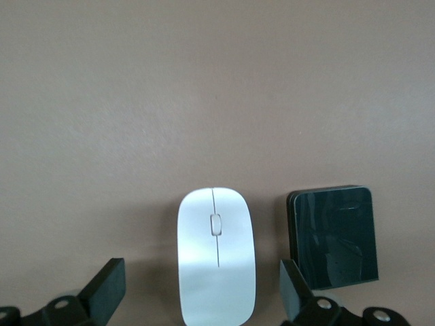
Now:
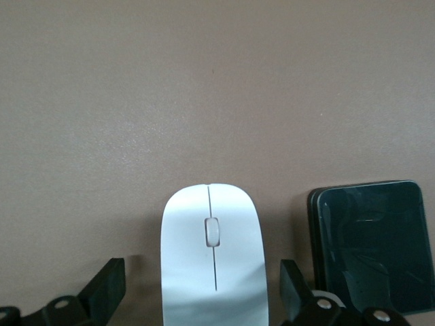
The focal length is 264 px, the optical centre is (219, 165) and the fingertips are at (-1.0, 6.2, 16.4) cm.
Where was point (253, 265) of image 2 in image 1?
[245, 248]
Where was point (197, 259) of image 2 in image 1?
[204, 244]
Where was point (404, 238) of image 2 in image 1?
[357, 229]
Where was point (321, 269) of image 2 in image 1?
[295, 252]
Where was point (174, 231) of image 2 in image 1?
[187, 223]
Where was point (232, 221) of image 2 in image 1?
[231, 216]
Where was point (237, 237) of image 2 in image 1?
[234, 228]
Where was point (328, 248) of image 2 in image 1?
[300, 237]
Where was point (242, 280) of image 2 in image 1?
[237, 259]
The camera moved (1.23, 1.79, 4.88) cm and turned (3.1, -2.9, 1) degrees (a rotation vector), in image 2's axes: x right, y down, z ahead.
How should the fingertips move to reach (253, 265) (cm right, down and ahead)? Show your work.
Same point in image 1: (245, 248)
Lens distortion: small
Without the rotation = (245, 248) rotated by (-3.1, 2.9, -1) degrees = (261, 264)
Disparity in x = 261 - 253 = 8 px, too small to triangulate
Estimated depth ≈ 14.7 cm
Right of the camera = (x - centre x) * depth / focal length = (253 - 219) * 14.7 / 264 = 1.9 cm
Down from the camera = (y - centre y) * depth / focal length = (265 - 165) * 14.7 / 264 = 5.6 cm
From the fingertips = (right, down, depth) - fingertips = (1.9, 5.6, 14.7) - (-1.0, 6.2, 16.4) = (2.9, -0.6, -1.7) cm
Between the fingers? maybe
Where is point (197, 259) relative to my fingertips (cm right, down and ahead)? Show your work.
Same point in image 1: (204, 244)
Lens distortion: small
Without the rotation = (204, 244) rotated by (-3.1, 2.9, -1) degrees = (219, 260)
Disparity in x = 219 - 197 = 22 px
Pixels from centre = 219 - 219 = 0 px
Depth = (focal length * move right - pixels from centre * move ahead) / disparity = (264 * 1.23 - 0 * 4.88) / 22 = (324.72 - 0) / 22 = 324.72 / 22 = 14.8 cm
Right of the camera = (x - centre x) * depth / focal length = (197 - 219) * 14.8 / 264 = -1.2 cm
Down from the camera = (y - centre y) * depth / focal length = (259 - 165) * 14.8 / 264 = 5.3 cm
From the fingertips = (right, down, depth) - fingertips = (-1.2, 5.3, 14.8) - (-1.0, 6.2, 16.4) = (-0.2, -0.9, -1.6) cm
Between the fingers? maybe
